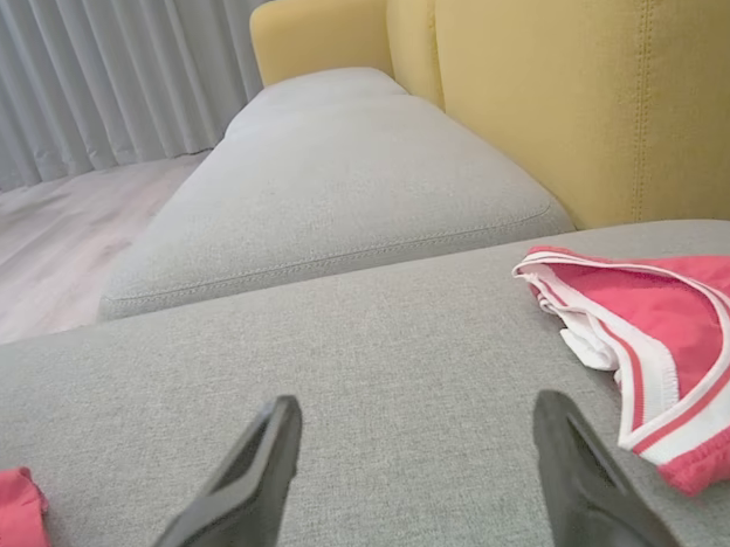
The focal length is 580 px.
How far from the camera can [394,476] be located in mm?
226

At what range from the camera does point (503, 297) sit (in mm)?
358

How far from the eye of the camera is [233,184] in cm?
89.1

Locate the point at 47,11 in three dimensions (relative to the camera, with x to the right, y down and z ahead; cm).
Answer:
(-168.7, -138.5, 341.0)

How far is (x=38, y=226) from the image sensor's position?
8.576 feet

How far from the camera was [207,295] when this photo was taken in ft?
2.071

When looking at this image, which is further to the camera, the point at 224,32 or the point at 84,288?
the point at 224,32

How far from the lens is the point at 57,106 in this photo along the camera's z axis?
11.737 ft

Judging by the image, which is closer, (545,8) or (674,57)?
(674,57)

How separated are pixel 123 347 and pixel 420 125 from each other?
0.790 meters

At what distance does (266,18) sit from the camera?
2.734 m

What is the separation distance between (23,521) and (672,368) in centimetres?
24.7

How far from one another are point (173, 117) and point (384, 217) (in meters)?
3.257

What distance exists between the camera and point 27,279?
6.322ft

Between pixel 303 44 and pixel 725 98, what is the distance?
7.943ft

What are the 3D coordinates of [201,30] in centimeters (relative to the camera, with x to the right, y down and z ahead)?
(-88.6, -131.5, 346.8)
